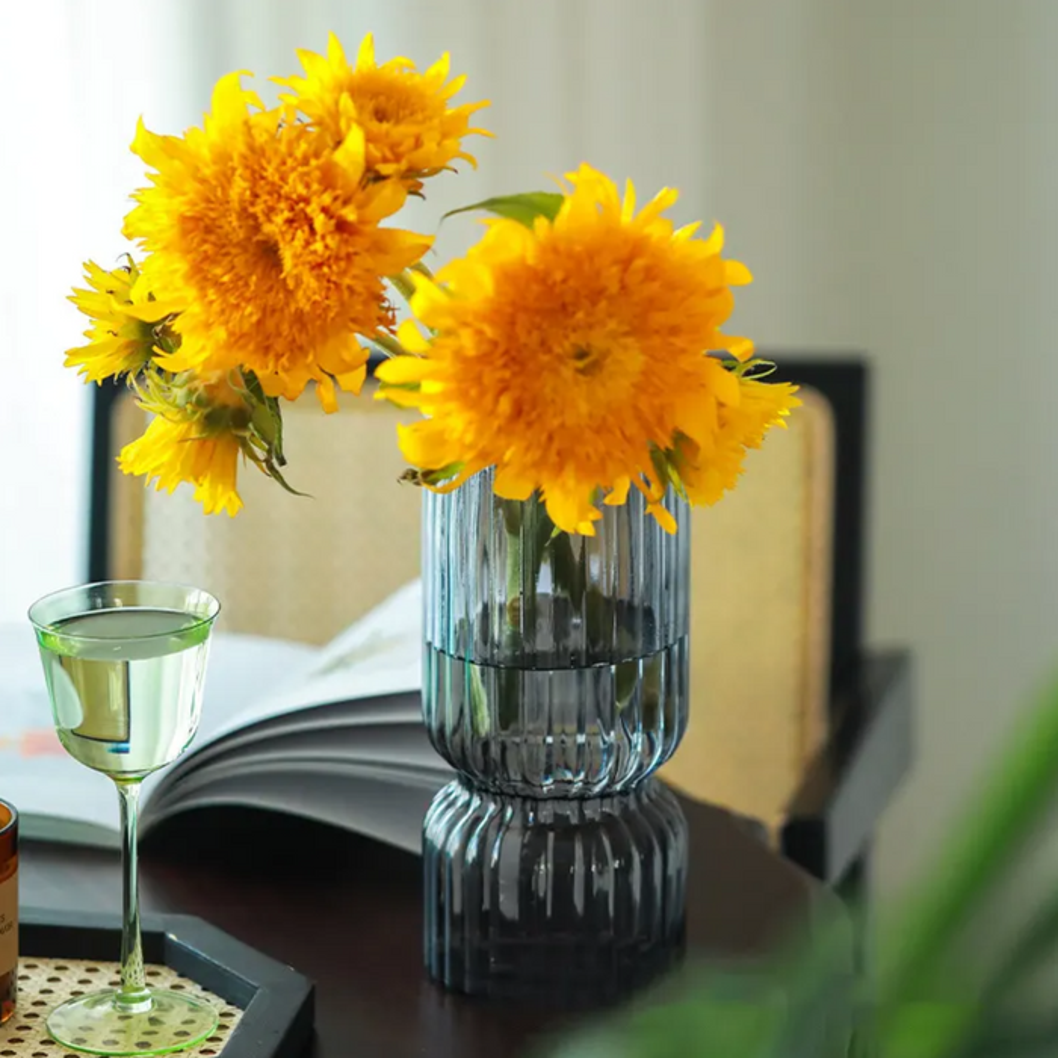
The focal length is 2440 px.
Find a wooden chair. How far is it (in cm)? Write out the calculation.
Position in the image: (736, 593)
Opposite edges: (95, 472), (900, 671)
Apparent size = sqrt((900 - 95)**2 + (671 - 472)**2) = 829 px
Physical size ~ 59.5 cm
Depth = focal length * physical size / apparent size = 2440 * 59.5 / 829 = 175.1 cm
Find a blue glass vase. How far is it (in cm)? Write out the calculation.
Position in the image: (555, 744)
Opposite edges: (541, 504), (555, 998)
Apparent size = sqrt((555 - 541)**2 + (998 - 504)**2) = 494 px
Physical size ~ 19.8 cm
Depth = focal length * physical size / apparent size = 2440 * 19.8 / 494 = 97.8 cm
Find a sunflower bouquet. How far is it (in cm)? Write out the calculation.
Position in the image: (478, 337)
Opposite edges: (127, 235), (792, 398)
Apparent size = sqrt((792 - 127)**2 + (398 - 235)**2) = 685 px
Physical size ~ 23.4 cm
Depth = focal length * physical size / apparent size = 2440 * 23.4 / 685 = 83.4 cm
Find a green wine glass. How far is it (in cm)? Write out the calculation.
Position in the image: (129, 739)
Opposite edges: (124, 581), (133, 1052)
Apparent size = sqrt((133 - 124)**2 + (1052 - 581)**2) = 471 px
Physical size ~ 17.9 cm
Depth = focal length * physical size / apparent size = 2440 * 17.9 / 471 = 92.7 cm
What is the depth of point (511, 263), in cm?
81.1
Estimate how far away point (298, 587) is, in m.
1.812
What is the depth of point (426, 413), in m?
0.823
